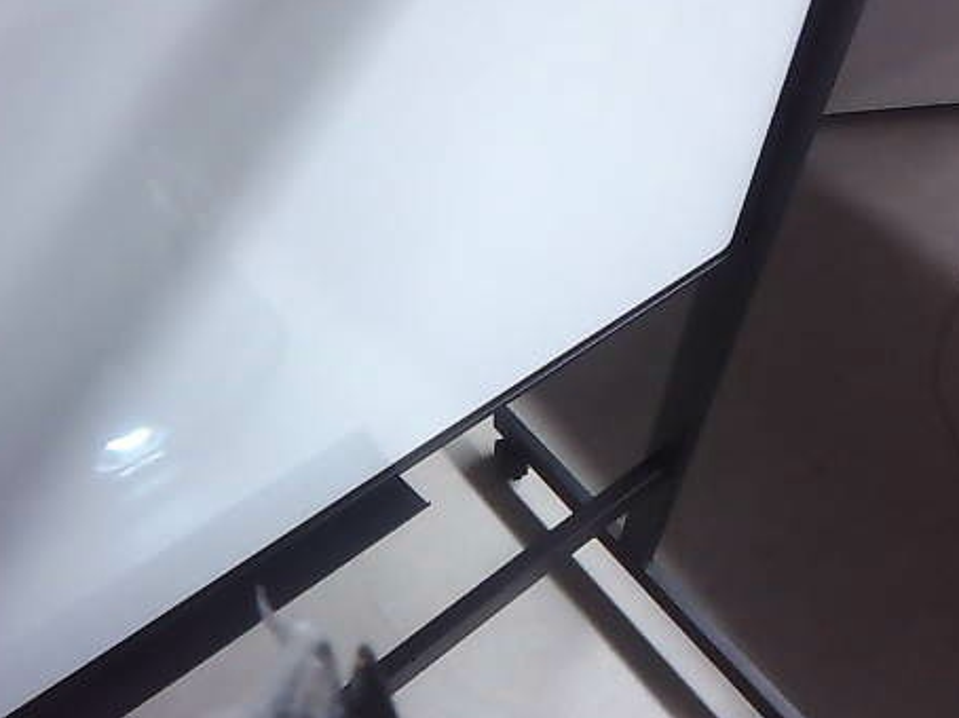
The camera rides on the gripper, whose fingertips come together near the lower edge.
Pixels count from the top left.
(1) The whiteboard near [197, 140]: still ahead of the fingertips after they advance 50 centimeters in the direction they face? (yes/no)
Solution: No.
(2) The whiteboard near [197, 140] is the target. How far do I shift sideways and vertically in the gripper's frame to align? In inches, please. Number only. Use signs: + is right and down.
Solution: (-3.1, 1.5)
